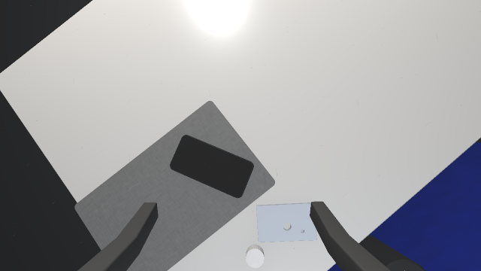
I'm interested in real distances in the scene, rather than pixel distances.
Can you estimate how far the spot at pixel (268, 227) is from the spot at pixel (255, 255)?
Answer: 5.4 centimeters
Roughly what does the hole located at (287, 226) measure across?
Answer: 1.5 centimeters
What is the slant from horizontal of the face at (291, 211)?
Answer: 0 degrees
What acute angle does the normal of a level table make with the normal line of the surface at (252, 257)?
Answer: 0 degrees
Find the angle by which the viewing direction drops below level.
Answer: 82 degrees
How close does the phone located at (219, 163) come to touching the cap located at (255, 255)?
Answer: 9.3 centimeters
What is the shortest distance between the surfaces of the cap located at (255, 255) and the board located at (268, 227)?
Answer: 0.8 centimeters
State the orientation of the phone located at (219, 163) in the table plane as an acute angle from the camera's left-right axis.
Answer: 23 degrees
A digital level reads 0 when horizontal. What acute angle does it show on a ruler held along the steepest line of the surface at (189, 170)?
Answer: 0 degrees
